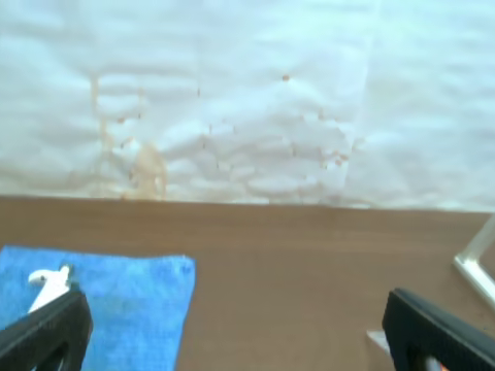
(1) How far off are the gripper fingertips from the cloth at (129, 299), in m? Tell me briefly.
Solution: Around 0.380 metres to the cloth at (129, 299).
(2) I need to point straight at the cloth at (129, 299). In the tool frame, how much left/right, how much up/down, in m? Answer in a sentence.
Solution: Shift 0.146 metres to the left and 0.252 metres down.
